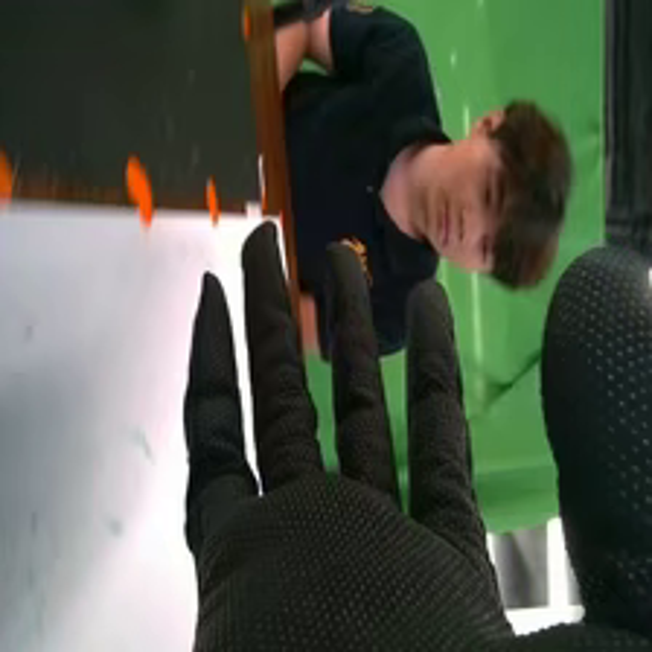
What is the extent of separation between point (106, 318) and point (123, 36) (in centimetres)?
9.2

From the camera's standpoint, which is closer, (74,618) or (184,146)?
(74,618)

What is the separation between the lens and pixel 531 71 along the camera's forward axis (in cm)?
124.8

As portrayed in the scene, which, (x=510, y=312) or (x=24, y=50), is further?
(x=510, y=312)

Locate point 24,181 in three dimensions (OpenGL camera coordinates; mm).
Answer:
(-117, 31, -125)

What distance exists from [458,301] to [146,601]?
1355mm

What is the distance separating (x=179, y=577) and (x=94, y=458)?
7.2 centimetres

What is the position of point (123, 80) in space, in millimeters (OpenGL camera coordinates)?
(-113, 75, -178)

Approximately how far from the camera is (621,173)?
224.1 centimetres

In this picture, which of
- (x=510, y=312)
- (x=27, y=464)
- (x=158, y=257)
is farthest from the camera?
(x=510, y=312)

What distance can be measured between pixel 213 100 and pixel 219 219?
6.0 cm

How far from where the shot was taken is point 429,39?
1.276m

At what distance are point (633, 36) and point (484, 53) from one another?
1.777 metres

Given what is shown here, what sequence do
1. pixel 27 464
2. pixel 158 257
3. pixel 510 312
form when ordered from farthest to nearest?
pixel 510 312 > pixel 158 257 > pixel 27 464

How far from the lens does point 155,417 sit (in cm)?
18.5

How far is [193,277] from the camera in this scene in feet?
0.762

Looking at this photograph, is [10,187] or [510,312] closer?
[10,187]

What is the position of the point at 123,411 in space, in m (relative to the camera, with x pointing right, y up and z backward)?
(-0.103, -0.025, -0.163)

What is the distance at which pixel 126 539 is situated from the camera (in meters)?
0.159

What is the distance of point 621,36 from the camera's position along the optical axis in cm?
222.8

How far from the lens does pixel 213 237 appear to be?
0.264m

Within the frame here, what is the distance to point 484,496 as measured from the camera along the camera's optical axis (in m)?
1.441

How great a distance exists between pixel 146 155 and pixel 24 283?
86 millimetres
